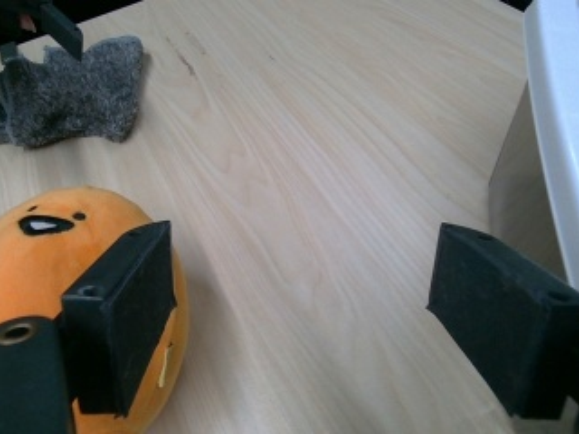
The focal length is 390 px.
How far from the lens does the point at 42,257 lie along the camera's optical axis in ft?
0.542

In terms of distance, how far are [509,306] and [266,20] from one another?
1.519 ft

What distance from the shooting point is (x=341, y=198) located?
0.304 meters

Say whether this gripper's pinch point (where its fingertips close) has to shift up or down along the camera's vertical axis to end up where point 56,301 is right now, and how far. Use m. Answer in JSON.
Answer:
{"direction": "down", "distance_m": 0.029}

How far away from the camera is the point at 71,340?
64 mm

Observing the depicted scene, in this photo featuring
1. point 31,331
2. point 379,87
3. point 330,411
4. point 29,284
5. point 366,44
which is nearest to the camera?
point 31,331

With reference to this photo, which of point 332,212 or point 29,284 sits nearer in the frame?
point 29,284

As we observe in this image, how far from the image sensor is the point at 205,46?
439 millimetres

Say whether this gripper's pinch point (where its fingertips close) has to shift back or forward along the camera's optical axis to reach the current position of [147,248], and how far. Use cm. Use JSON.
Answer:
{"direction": "back", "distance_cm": 3.0}

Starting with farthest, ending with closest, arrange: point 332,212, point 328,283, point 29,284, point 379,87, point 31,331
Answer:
point 379,87
point 332,212
point 328,283
point 29,284
point 31,331

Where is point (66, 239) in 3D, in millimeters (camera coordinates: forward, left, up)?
(175, 103, -10)

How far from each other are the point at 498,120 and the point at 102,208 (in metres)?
0.318

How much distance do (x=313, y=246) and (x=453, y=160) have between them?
136mm

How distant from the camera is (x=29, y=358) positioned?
0.054 meters

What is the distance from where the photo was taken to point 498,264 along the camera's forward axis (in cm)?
8.1

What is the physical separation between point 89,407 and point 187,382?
17.7cm

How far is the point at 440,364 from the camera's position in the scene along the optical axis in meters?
0.230

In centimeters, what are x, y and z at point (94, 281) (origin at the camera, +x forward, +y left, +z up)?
(6.9, 3.6, -1.2)

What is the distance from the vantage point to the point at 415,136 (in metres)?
0.336

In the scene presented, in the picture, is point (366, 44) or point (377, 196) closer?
point (377, 196)

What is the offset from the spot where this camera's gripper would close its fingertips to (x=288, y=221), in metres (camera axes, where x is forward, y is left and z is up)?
(0.181, 0.003, 0.003)

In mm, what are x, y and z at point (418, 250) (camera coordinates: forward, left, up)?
(274, -88, -23)

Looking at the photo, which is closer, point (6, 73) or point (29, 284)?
point (29, 284)

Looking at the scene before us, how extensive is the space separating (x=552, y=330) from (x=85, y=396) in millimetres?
82

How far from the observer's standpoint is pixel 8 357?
54mm

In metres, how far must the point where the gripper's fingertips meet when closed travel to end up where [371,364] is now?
0.151

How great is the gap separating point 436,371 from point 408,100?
238mm
